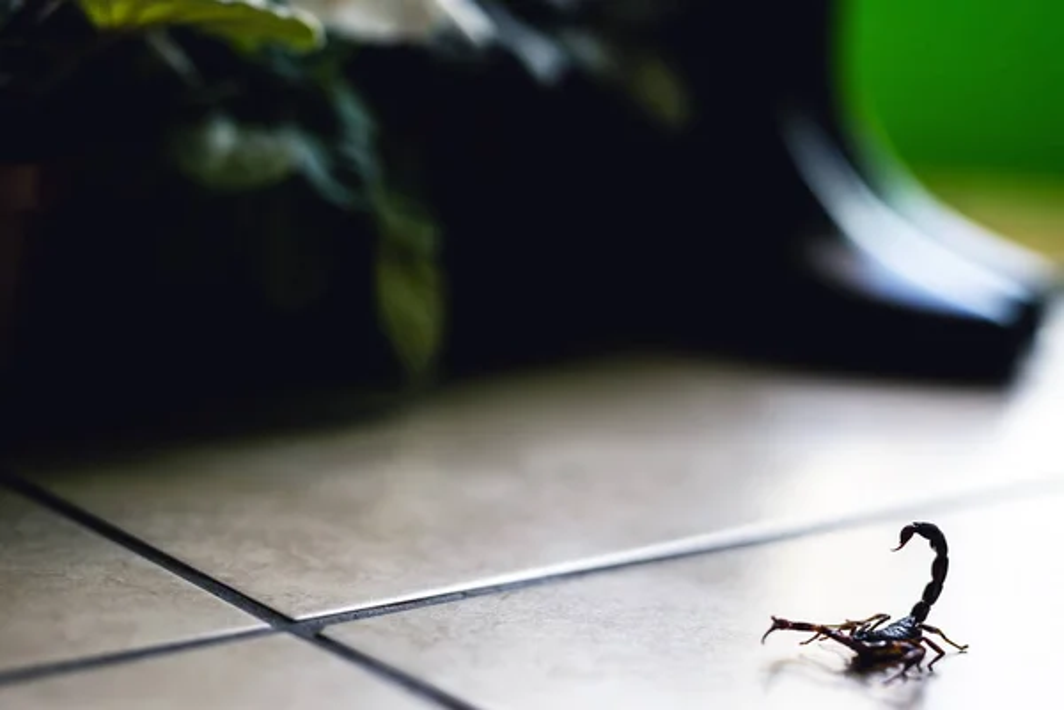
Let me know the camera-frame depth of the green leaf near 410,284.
111.1 cm

